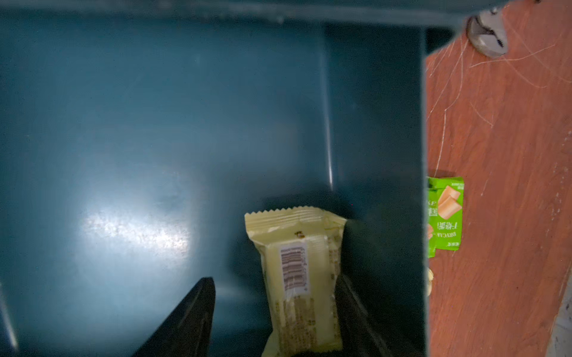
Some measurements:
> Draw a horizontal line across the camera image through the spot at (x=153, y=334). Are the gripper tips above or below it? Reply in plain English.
The gripper tips appear above the spot at (x=153, y=334) in the camera image.
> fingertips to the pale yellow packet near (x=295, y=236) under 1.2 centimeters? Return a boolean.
False
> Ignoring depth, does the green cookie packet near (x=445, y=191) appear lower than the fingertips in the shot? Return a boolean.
False.
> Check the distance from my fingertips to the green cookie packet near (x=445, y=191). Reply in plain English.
Approximately 20.9 centimeters.
